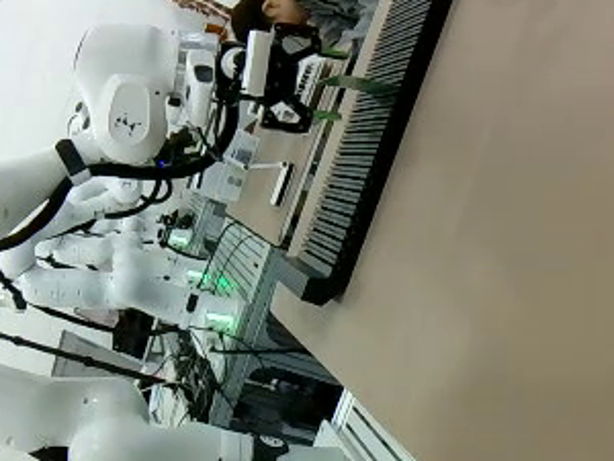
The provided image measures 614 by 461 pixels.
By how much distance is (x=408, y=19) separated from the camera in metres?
0.940

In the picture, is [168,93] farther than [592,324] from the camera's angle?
Yes

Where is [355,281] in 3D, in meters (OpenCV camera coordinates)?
(0.057, 0.060, 0.865)

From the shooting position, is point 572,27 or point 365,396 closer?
point 572,27

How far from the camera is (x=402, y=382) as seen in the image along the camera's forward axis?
651 mm

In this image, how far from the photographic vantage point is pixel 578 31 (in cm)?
56.5

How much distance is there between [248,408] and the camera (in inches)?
94.27

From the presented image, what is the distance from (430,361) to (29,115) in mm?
4666

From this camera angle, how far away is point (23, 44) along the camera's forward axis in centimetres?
464.2

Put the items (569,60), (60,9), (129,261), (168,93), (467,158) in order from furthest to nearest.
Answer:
(60,9) → (129,261) → (168,93) → (467,158) → (569,60)

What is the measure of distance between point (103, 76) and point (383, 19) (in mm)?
425

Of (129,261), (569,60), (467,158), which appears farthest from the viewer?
(129,261)

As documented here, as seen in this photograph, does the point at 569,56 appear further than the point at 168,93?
No

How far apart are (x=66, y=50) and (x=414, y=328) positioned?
4595 mm

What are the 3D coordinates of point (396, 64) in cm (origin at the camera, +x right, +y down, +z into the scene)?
(11.2, -21.1, 91.6)

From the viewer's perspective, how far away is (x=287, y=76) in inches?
36.05

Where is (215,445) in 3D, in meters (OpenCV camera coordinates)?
(-0.126, 0.293, 0.976)

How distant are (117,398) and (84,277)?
1.168 meters

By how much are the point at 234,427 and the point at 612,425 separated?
189.8 cm

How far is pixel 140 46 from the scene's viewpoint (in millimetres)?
883

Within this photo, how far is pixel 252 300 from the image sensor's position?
82.24 inches

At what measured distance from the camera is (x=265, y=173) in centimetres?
243.0

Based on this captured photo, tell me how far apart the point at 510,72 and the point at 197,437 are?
63.1 centimetres
